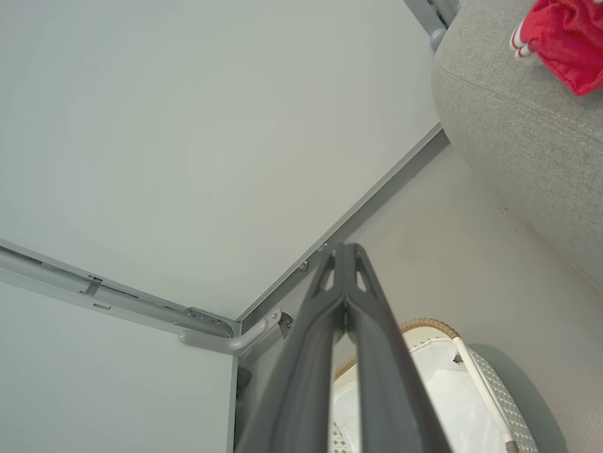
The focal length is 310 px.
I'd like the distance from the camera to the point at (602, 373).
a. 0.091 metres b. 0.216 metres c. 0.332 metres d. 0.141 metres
c.

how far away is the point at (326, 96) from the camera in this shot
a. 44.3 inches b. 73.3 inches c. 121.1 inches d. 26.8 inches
d.

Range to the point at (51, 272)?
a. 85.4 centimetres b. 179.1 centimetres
a.

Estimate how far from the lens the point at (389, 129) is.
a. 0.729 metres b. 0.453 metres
a.

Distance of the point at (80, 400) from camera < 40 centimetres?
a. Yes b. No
b.

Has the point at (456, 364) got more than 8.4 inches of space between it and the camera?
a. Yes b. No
a.

